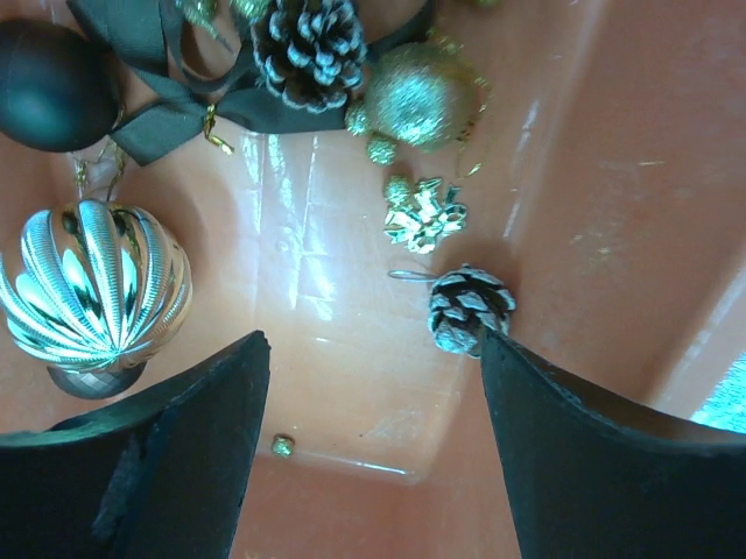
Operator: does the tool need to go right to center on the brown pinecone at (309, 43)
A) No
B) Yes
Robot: A) No
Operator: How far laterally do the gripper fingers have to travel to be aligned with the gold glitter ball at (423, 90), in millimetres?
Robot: right 18 mm
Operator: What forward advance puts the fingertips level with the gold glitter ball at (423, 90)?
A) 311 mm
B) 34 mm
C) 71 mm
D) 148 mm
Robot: C) 71 mm
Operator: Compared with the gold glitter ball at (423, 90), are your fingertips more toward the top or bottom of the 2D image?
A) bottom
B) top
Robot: A) bottom
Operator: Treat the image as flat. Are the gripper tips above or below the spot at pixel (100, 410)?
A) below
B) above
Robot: B) above
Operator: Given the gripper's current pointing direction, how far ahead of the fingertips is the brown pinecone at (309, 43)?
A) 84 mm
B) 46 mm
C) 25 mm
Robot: A) 84 mm
